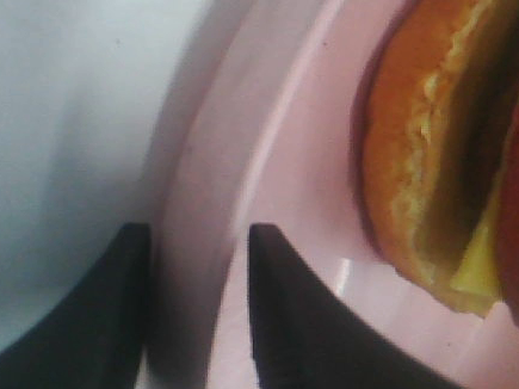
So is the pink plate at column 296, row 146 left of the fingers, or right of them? right
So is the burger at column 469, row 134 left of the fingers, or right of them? right
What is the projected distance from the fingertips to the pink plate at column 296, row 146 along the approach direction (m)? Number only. 0.030
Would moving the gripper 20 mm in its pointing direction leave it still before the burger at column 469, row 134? Yes
